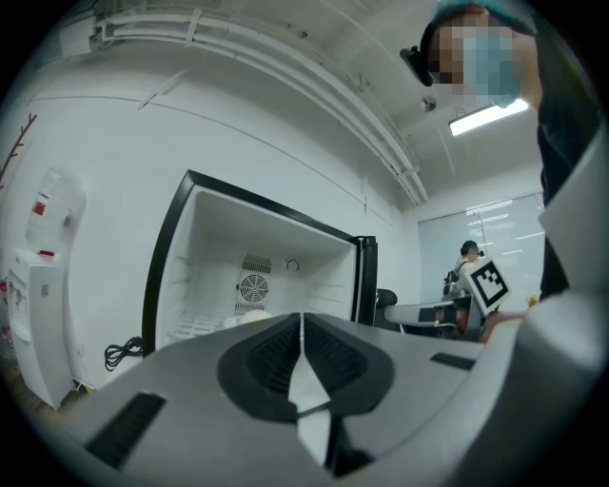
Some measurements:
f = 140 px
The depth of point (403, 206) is 96.4 inches.
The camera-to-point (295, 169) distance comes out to 44.6 inches.
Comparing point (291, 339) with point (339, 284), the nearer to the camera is point (291, 339).
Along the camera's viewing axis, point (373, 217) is 67.6 inches out.
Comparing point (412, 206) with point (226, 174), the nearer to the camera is point (226, 174).
